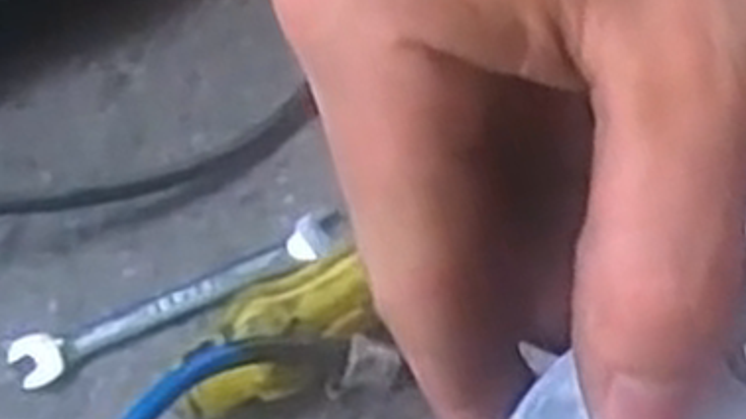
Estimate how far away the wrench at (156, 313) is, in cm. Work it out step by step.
Opposite edges: (13, 372), (344, 229)
Physical span parallel to the image plane ≈ 11.8 cm
Span in the image = √((344 - 13)² + (372 - 229)²) = 361 px
Focal length ≈ 1510 px
Distance from the camera = focal length × physical span / span in the image = 1510 × 11.8 / 361 = 49.4 cm
